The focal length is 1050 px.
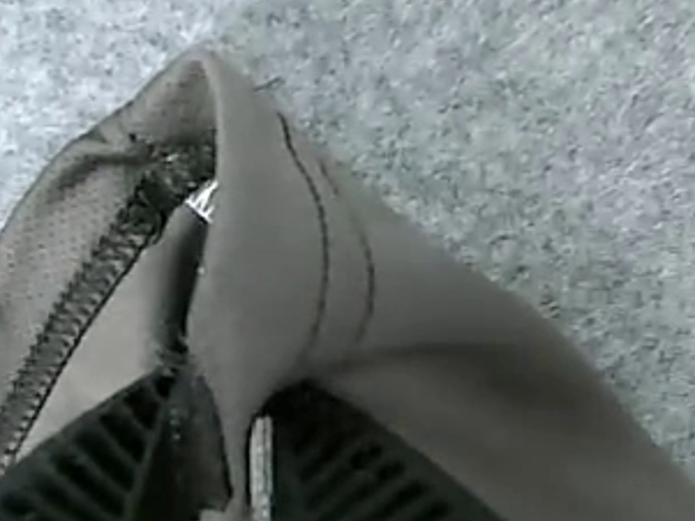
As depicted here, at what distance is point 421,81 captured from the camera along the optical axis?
0.154m

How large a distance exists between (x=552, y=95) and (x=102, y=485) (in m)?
0.089

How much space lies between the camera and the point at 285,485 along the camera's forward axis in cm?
10.9

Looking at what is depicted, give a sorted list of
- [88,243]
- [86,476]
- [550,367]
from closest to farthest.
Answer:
[86,476], [88,243], [550,367]

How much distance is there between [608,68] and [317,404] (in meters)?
0.069

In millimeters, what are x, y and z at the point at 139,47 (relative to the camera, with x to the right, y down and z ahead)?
(-30, -31, 148)

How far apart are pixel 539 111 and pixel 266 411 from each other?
63mm

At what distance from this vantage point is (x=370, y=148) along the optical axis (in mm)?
157

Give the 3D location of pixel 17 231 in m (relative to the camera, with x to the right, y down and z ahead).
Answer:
(-0.048, -0.004, 0.150)

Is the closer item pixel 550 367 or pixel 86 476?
pixel 86 476

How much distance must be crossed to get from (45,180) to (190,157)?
0.87 inches

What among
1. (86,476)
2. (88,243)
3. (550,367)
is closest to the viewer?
(86,476)

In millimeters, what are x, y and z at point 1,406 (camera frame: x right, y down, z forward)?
(-50, 21, 149)

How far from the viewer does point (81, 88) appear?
14.9 cm

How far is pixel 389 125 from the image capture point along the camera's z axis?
15.6 cm

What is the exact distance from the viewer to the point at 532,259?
16.6 cm

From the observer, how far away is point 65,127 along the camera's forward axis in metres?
0.151

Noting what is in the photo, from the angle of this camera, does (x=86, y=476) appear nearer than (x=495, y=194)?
Yes

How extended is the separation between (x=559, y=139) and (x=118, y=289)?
0.069 metres

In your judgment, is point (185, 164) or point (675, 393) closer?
point (185, 164)

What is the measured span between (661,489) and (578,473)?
1.5 centimetres

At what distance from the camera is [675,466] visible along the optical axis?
0.585ft

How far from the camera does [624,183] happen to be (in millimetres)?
163
